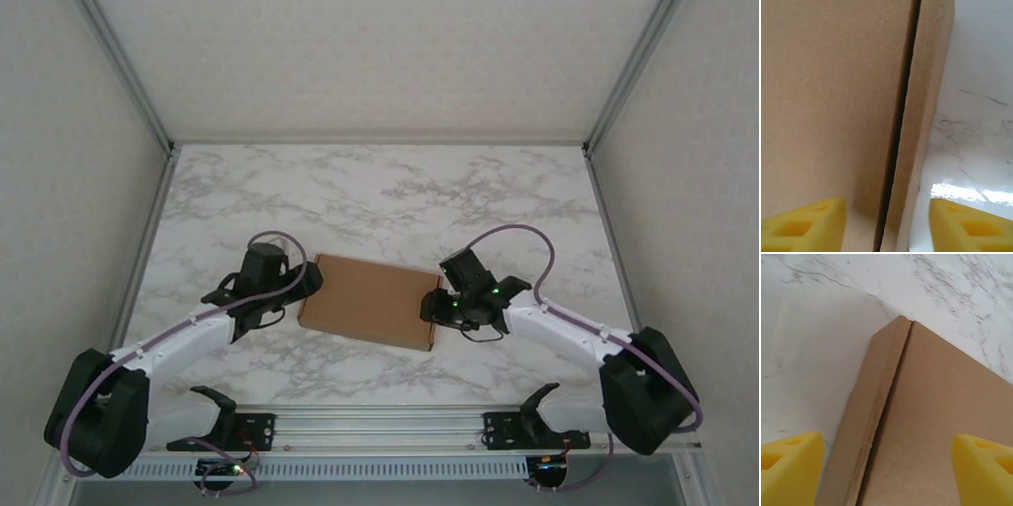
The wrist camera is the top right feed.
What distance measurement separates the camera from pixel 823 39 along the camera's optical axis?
0.298ft

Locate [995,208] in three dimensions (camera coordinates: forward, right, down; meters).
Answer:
(0.121, 0.064, 0.049)

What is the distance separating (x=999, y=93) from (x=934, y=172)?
0.197 feet

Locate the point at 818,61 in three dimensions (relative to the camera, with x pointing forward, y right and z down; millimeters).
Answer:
(94, -31, -29)

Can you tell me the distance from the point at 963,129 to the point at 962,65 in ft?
0.119

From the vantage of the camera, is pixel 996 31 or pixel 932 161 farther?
pixel 932 161

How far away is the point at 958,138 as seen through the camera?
4.86 inches

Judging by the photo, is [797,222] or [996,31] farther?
[996,31]

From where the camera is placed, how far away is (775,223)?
2.60 inches

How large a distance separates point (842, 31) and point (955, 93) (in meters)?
0.071

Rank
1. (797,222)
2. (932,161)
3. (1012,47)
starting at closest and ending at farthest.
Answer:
(797,222) < (1012,47) < (932,161)

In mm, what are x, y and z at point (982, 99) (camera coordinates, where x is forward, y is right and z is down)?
(115, 53, -15)

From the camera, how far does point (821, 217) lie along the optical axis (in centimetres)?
7.0

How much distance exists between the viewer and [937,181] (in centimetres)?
13.3

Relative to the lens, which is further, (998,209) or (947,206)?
(998,209)

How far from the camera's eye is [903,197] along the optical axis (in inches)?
3.44

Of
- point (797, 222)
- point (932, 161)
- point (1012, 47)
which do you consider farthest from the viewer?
point (932, 161)

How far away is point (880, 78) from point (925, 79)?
1.9 cm

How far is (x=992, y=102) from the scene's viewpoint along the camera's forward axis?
0.372 ft

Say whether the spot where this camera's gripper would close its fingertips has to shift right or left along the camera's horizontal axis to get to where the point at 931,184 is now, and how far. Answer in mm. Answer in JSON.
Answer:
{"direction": "right", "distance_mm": 29}

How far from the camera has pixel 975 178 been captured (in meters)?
0.123

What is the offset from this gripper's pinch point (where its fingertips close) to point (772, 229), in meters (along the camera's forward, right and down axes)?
(-0.030, -0.036, -0.005)

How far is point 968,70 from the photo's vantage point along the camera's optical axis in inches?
4.55

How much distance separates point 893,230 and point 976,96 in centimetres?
8.3

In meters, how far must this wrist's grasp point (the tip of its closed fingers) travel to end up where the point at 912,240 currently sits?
0.072

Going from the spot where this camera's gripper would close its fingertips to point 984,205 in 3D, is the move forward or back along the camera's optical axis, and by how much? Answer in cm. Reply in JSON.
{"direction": "forward", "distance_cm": 3.0}

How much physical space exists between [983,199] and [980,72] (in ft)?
0.246
